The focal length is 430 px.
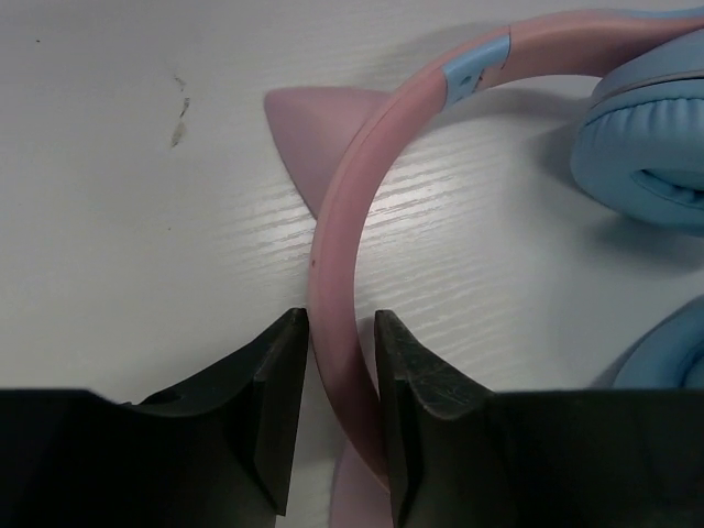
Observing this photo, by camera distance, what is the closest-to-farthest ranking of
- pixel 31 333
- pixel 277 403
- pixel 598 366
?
pixel 277 403
pixel 31 333
pixel 598 366

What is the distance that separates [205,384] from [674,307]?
0.175 m

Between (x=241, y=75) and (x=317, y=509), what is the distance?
0.153m

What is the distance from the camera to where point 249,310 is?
147mm

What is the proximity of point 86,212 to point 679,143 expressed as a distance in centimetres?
17.8

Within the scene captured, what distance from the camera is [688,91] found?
10.7 centimetres

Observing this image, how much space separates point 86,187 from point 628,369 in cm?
20.2

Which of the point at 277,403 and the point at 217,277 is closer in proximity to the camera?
the point at 277,403

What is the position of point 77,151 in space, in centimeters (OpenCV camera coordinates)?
(-9.4, -4.0, 14.4)

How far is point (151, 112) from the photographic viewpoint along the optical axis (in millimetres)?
147

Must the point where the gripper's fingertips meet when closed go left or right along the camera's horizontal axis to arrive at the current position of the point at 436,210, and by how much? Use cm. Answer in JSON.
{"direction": "right", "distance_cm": 3.5}

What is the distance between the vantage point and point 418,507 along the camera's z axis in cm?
7.0

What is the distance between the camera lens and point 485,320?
6.17 inches

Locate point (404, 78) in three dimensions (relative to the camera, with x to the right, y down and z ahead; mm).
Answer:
(18, -71, 159)

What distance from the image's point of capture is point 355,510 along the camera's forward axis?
0.145m

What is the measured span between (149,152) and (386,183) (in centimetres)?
8.3

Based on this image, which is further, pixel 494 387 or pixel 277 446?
pixel 494 387

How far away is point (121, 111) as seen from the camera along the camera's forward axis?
14.6 cm

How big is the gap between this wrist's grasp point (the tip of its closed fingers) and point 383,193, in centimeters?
4.7

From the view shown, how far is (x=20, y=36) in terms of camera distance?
144 mm

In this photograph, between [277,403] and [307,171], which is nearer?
[277,403]

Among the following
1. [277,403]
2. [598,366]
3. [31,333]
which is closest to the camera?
[277,403]

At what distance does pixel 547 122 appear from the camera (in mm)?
164

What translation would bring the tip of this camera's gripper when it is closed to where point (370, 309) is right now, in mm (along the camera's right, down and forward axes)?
(11, -2, 2)

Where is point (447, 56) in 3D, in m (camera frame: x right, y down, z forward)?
(0.027, -0.063, 0.126)

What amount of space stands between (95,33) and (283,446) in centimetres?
15.0

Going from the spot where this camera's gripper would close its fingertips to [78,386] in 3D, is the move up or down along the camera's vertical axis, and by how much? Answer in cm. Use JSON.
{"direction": "down", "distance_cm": 2.2}
